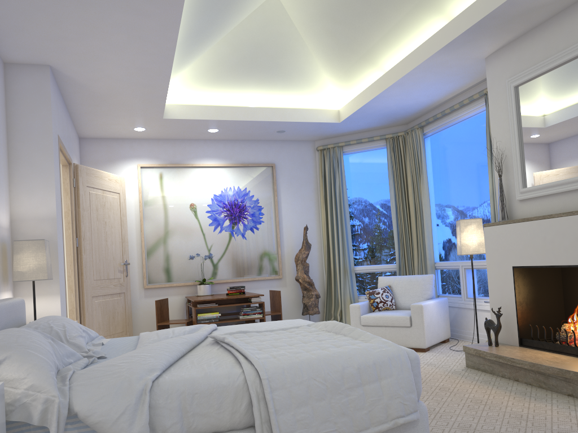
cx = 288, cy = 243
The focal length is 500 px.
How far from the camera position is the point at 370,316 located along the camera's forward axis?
5.00 metres

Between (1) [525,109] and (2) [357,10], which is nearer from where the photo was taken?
(1) [525,109]

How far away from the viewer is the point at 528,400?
9.87 ft

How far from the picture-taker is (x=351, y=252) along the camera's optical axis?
6.34 meters

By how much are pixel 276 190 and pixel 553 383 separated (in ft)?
13.1

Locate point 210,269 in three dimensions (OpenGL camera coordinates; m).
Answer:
(-0.96, -0.31, -6.07)

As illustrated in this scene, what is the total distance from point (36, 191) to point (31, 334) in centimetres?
205

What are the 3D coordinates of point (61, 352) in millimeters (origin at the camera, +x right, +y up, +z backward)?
(-964, -461, -2115)

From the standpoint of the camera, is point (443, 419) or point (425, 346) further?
point (425, 346)

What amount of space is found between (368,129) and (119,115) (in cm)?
291

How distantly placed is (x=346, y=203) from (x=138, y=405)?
4.89 metres

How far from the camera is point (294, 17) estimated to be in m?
4.78

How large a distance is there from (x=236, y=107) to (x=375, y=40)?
65.4 inches

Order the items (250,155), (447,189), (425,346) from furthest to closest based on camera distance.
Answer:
1. (250,155)
2. (447,189)
3. (425,346)

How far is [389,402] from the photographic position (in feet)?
6.67

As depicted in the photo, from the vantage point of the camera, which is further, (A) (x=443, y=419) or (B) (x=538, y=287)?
(B) (x=538, y=287)

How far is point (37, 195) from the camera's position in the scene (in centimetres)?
364

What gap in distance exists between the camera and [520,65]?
3.77m

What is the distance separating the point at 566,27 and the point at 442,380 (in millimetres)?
2566

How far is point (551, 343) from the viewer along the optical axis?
138 inches

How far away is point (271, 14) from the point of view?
187 inches

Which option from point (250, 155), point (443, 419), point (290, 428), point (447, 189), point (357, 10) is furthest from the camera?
point (250, 155)

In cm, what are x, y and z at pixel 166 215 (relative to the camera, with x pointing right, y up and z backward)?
(-145, 33, -595)
